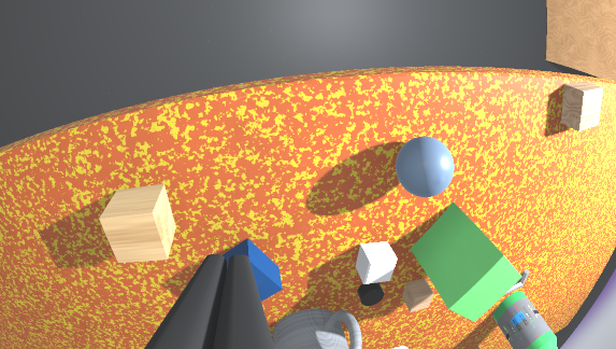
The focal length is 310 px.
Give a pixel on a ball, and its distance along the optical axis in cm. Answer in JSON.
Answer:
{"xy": [425, 166], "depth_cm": 19.3}

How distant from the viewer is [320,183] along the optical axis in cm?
22.7

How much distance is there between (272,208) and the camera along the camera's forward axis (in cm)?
22.8

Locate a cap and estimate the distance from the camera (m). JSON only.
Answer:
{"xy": [370, 293], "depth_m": 0.276}

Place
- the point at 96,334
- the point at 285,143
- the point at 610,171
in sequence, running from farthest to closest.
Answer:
the point at 610,171
the point at 96,334
the point at 285,143

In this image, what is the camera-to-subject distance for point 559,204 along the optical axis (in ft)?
1.020

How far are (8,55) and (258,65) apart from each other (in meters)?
0.958

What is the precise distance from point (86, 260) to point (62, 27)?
99.7cm

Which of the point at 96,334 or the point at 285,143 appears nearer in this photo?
the point at 285,143

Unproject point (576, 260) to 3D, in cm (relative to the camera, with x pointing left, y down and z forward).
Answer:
(-48.7, 13.5, 40.1)

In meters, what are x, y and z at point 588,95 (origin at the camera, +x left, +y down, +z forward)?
(-0.278, -0.081, 0.215)

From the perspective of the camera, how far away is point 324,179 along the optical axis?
0.226m

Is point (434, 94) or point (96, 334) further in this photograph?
point (96, 334)

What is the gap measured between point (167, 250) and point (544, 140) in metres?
0.356

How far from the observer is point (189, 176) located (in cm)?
20.3

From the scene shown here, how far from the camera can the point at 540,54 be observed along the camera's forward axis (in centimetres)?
115.0

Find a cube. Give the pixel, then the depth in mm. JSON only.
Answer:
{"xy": [139, 224], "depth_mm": 170}

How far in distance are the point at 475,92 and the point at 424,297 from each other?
0.197 m

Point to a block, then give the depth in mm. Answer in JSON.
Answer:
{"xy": [260, 268], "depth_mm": 221}

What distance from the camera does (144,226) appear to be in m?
0.171

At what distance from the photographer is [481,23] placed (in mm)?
1041
